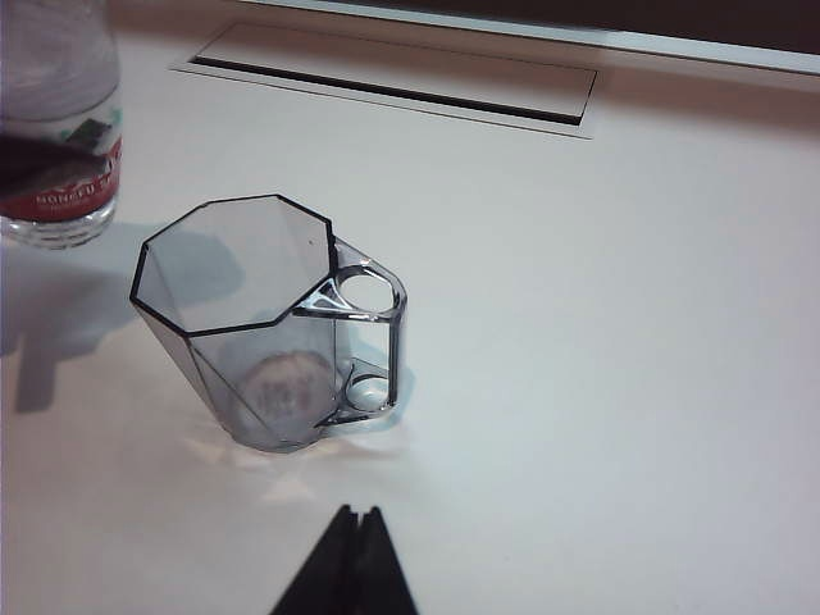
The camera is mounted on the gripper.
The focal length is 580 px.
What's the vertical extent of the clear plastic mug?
Its top is 0.101m up.
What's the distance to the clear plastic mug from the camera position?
That's 0.280m.
